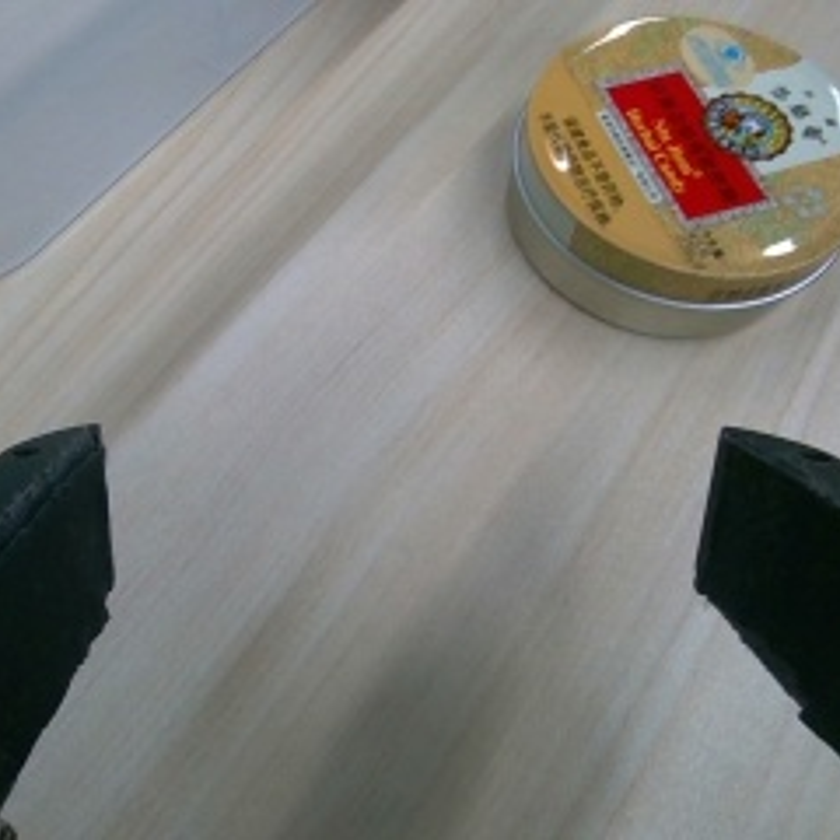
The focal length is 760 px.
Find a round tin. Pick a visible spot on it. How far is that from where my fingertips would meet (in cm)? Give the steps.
Where the fingertips would meet: pixel (404, 470), depth: about 11.4 cm
Round tin: pixel (691, 187), depth: about 14.9 cm
Ahead = object depth - fingertip depth = 14.9 - 11.4 = 3.5 cm
Right of the fingertips: about 5.9 cm
Down from the fingertips: about -5.3 cm
Straight-line distance = sqrt(ahead^2 + right^2 + down^2) = sqrt(3.5^2 + 5.9^2 + (-5.3)^2) = 8.7 cm
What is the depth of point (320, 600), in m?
0.140
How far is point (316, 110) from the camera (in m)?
0.187
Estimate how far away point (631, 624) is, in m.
0.139
